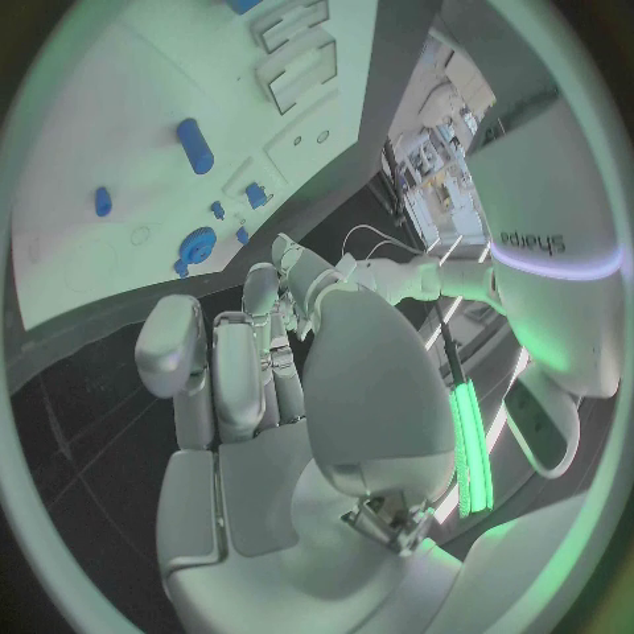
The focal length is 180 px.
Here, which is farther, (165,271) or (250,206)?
(250,206)

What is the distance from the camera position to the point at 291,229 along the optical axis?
0.536m

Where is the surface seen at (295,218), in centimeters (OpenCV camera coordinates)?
(-4.6, -22.4, 47.7)

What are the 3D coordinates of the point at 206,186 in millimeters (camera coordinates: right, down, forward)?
(-120, -120, 163)

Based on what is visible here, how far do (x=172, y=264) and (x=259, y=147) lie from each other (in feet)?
0.618

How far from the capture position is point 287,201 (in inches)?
13.74

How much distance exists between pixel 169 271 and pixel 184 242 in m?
0.059

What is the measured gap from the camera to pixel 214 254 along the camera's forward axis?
1.010 ft

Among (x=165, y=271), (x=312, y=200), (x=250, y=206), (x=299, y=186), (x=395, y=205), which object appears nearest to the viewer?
(x=165, y=271)

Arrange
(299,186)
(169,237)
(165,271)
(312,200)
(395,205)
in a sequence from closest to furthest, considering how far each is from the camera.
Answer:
(169,237) → (165,271) → (299,186) → (312,200) → (395,205)

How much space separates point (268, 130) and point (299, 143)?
57 mm

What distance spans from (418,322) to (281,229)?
55.46 inches

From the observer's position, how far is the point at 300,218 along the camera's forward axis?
50.5 cm

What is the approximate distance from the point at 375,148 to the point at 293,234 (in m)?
0.351

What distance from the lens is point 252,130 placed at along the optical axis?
0.141 metres

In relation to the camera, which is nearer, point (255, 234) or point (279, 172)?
point (279, 172)

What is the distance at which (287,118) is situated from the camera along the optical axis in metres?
0.155

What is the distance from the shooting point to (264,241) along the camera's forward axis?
18.27 inches

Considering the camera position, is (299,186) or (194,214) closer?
(194,214)

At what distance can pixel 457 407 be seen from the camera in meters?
0.483

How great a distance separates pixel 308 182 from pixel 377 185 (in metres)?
0.516

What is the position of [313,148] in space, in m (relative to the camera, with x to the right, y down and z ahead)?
(0.004, -0.208, 0.229)

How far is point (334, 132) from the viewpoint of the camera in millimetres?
220
